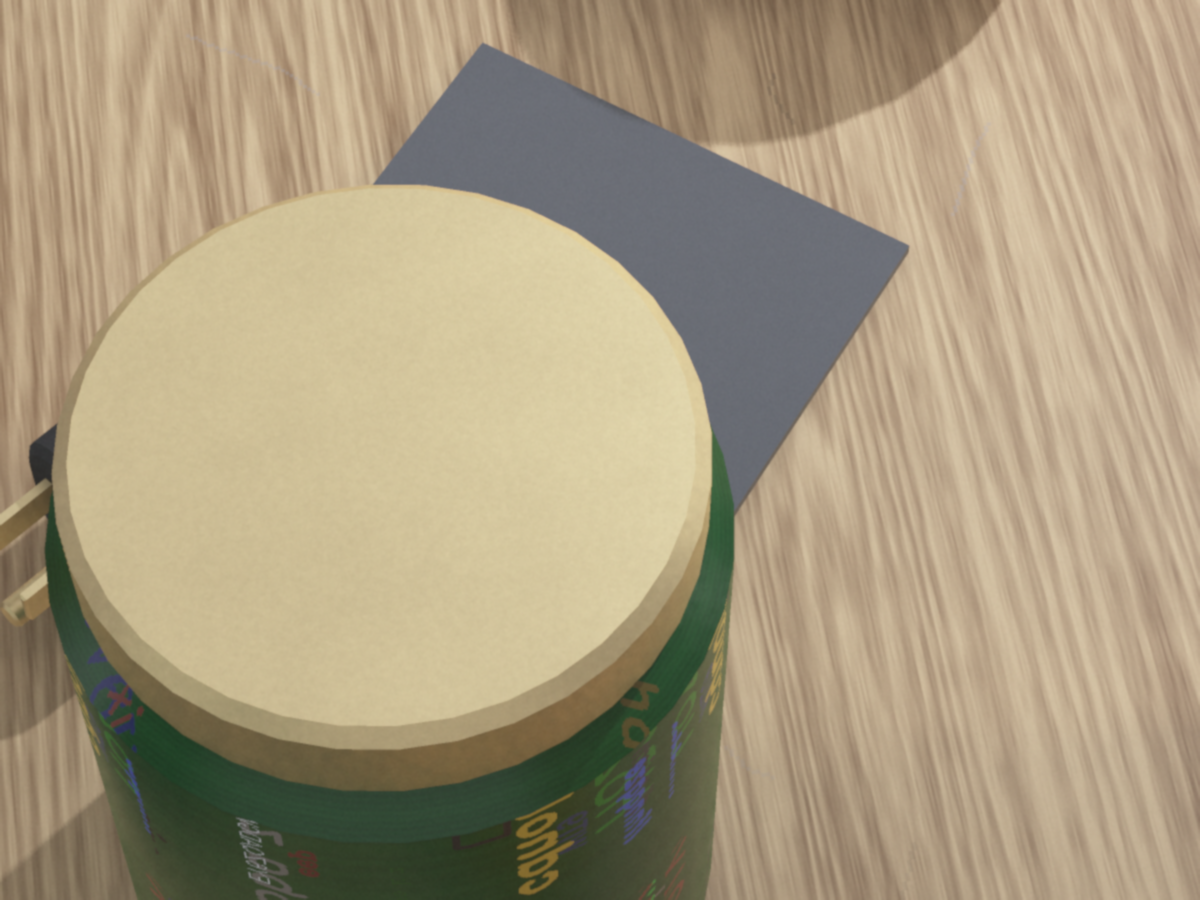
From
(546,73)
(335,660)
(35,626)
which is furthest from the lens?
(546,73)

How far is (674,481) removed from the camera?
38.8cm

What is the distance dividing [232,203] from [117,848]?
0.12 meters

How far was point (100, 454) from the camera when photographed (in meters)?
0.39

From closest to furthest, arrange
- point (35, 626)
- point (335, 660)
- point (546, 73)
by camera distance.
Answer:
point (335, 660)
point (35, 626)
point (546, 73)

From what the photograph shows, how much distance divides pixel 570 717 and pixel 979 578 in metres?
0.15

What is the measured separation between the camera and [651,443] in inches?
15.40

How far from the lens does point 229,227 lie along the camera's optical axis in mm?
407

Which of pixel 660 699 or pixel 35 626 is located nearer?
pixel 660 699

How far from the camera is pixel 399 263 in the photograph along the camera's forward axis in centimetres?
40.4

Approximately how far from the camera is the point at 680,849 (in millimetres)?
439

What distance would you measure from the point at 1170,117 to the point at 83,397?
0.24 m

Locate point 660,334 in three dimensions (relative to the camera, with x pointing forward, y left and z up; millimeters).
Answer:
(399, -7, 14)

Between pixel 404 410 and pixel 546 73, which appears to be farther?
pixel 546 73

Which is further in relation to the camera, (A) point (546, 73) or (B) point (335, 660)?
(A) point (546, 73)

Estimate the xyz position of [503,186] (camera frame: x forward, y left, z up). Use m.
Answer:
(0.556, 0.016, 0.045)

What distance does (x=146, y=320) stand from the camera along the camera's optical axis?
1.312 feet

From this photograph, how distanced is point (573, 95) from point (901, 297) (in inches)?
2.68

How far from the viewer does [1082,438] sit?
533mm

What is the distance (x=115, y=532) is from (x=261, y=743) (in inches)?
1.23

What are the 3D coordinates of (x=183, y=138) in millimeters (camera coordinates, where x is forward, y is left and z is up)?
(564, 72, 54)

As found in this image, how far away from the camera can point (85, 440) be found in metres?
0.39

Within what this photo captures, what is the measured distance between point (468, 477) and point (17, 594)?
0.14 meters
